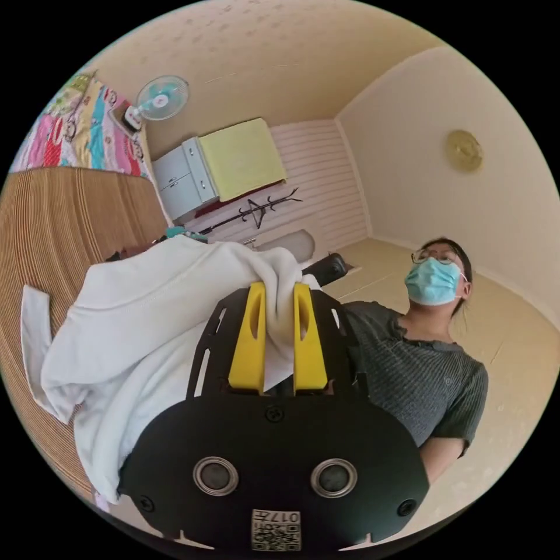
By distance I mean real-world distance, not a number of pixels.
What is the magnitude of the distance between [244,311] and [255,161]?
6.707 ft

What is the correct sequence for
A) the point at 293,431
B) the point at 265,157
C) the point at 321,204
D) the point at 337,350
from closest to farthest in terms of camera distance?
the point at 293,431
the point at 337,350
the point at 265,157
the point at 321,204

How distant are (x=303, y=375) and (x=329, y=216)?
8.495 feet

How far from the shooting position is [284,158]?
182.9cm

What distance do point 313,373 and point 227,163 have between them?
2040mm

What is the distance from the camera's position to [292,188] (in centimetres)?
201.8

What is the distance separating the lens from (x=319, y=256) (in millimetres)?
2490

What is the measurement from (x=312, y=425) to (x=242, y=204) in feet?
7.215

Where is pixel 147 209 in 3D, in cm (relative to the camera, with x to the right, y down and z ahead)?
(-53.5, -30.4, 46.9)

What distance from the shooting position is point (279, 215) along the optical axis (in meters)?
2.110

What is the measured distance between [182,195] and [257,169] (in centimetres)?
87.0

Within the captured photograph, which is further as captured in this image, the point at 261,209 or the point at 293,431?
the point at 261,209

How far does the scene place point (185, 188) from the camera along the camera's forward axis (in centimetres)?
130.5

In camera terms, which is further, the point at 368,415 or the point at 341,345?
the point at 341,345

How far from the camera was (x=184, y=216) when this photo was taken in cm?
142.9

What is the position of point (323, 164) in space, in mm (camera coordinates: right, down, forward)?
(595, -1794, 1976)

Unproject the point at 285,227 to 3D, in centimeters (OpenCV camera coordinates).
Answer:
(3.5, -81.5, 220.3)

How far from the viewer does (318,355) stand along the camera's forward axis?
72mm

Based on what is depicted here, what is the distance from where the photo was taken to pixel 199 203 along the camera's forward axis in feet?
4.644

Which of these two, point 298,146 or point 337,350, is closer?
point 337,350

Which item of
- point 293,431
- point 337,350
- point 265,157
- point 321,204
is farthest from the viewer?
point 321,204

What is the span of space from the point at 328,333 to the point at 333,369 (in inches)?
0.82

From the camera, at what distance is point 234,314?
9.2 cm
